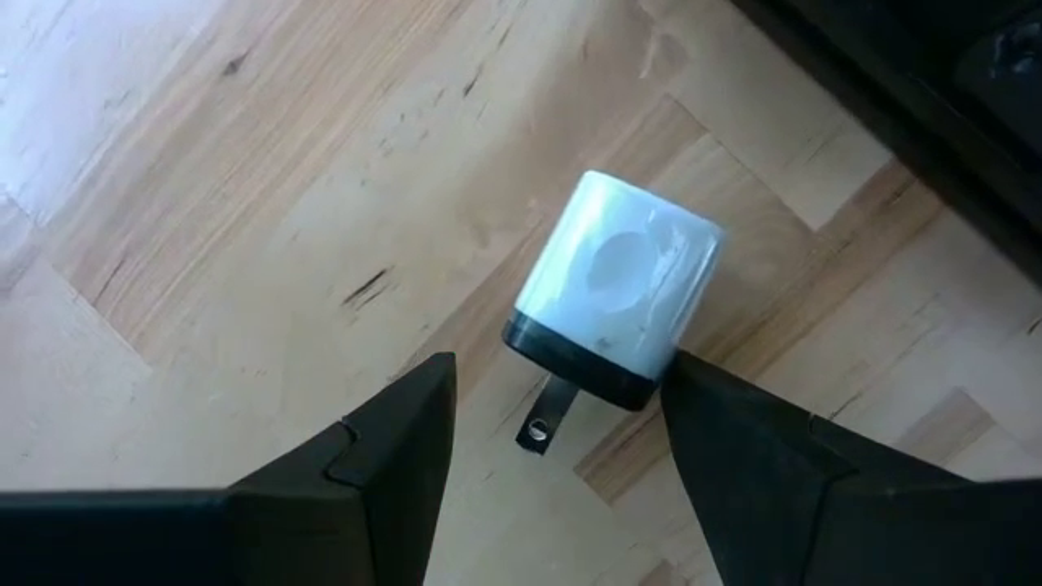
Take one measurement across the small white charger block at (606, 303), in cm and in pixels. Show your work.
Physical size ~ 3.2 cm
Opposite edges: (568, 379), (659, 199)
Apparent size = sqrt((659 - 568)**2 + (379 - 199)**2) = 202 px
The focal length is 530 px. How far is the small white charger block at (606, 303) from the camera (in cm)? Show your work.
Distance = focal length * physical size / apparent size = 530 * 3.2 / 202 = 8.4 cm
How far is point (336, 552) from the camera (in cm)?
5.2
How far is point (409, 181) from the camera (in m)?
0.119
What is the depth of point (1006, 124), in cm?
7.6
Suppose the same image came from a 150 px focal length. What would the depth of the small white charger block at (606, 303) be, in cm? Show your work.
Distance = focal length * physical size / apparent size = 150 * 3.2 / 202 = 2.4 cm
